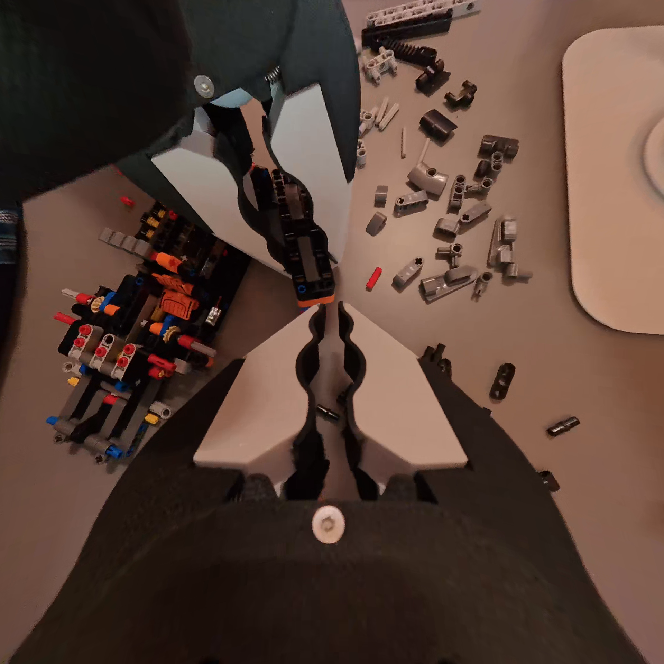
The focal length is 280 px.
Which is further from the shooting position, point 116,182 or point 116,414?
point 116,182

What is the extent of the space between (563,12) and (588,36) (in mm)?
35

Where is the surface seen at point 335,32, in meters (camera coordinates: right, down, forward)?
(0.001, -0.092, 0.085)

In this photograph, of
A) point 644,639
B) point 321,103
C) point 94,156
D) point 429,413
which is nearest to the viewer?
point 94,156

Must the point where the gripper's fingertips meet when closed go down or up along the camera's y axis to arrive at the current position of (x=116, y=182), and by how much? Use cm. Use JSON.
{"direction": "up", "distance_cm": 11.3}

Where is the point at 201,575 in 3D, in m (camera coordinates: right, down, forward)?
(-0.020, 0.038, 0.043)

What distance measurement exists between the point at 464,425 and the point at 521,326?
0.445 ft

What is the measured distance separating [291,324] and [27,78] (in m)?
0.090

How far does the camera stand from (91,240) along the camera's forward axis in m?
0.229

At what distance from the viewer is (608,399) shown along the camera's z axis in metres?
0.161

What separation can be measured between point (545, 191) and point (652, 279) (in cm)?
8.3

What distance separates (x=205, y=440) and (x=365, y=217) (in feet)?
0.602

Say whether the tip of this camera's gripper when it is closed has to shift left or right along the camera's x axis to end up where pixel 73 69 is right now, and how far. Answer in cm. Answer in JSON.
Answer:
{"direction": "left", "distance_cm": 2.7}

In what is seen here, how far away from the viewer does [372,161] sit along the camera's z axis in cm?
21.2

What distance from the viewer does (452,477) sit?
2.41 inches

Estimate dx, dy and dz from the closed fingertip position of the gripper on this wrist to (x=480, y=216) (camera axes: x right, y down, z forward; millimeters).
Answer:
(100, -64, 37)

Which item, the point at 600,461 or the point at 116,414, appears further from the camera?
the point at 116,414

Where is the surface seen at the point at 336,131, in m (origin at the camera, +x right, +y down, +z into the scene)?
(0.002, -0.079, 0.109)

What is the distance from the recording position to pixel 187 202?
125 millimetres

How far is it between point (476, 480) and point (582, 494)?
5.98 inches

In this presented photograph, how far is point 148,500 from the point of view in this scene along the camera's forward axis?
56 millimetres

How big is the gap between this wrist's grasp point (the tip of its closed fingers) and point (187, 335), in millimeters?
100

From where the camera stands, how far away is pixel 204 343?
19.3 cm

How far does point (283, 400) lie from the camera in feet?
0.258

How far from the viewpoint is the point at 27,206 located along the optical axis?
0.802 ft

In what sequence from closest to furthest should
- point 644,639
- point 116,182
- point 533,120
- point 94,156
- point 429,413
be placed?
1. point 94,156
2. point 429,413
3. point 644,639
4. point 533,120
5. point 116,182

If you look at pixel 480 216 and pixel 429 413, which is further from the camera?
pixel 480 216
